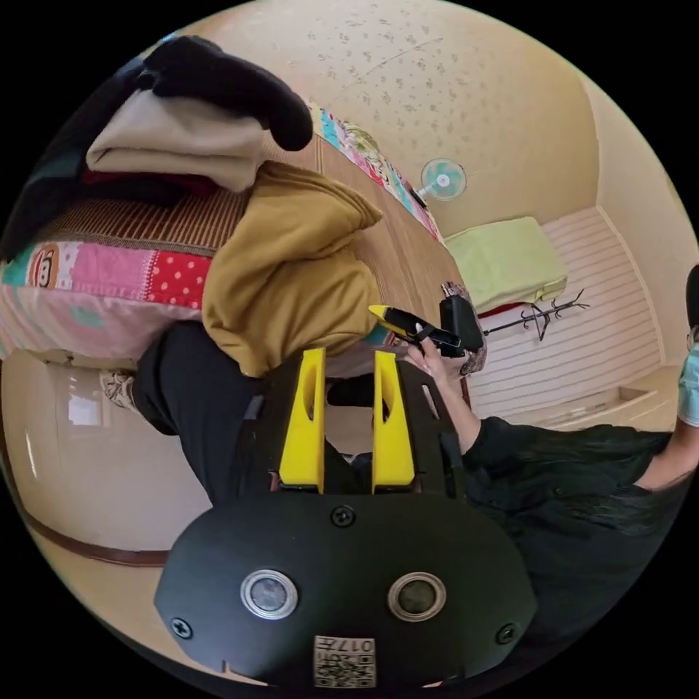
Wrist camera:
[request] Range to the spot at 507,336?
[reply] Roughly 7.2 ft.
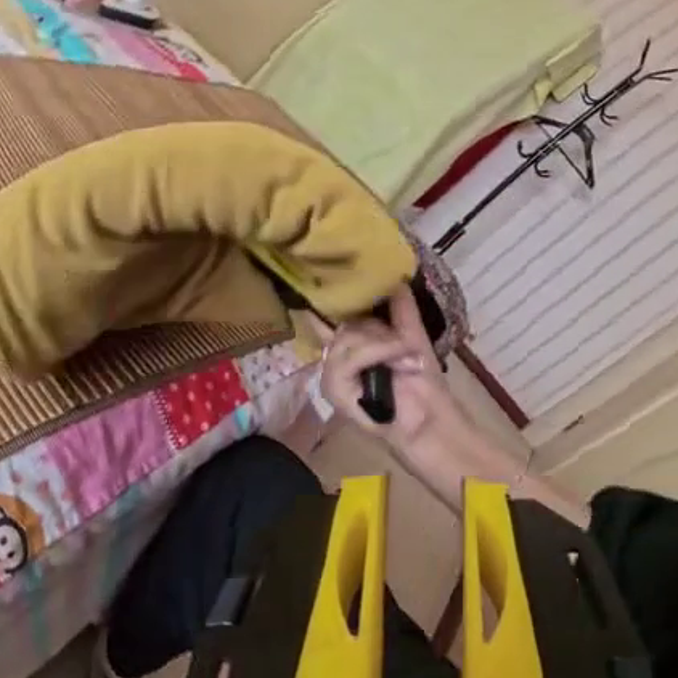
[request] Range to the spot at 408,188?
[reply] Roughly 7.1 ft.
